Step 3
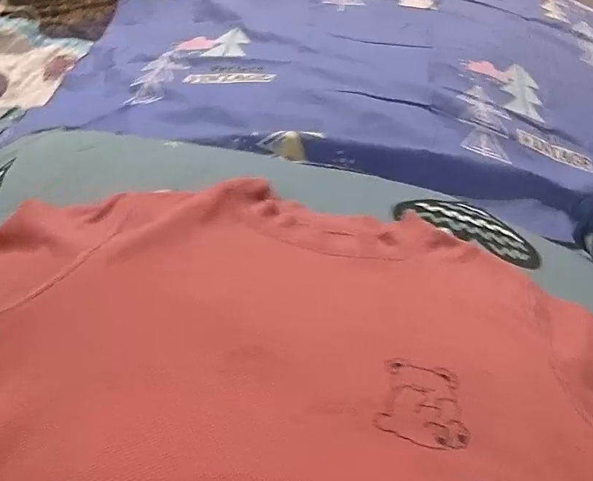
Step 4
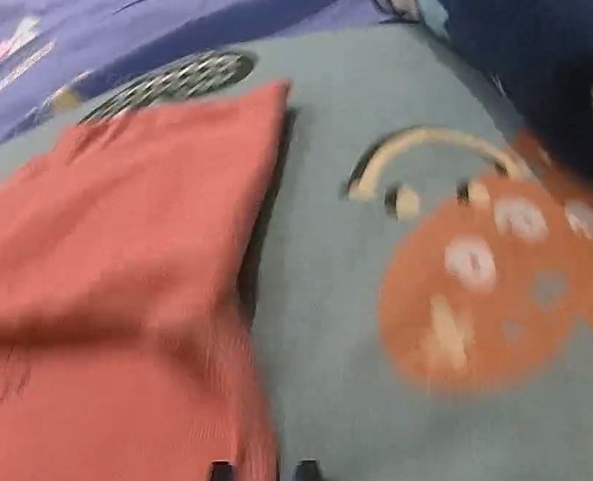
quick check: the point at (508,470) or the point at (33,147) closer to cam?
point at (508,470)
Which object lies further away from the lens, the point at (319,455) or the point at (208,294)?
point at (208,294)
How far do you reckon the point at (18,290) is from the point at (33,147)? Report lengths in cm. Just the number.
19.8
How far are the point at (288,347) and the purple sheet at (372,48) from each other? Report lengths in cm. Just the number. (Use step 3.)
76.6
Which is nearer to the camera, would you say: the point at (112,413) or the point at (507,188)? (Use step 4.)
point at (112,413)
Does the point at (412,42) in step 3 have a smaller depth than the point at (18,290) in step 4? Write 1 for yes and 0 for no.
0
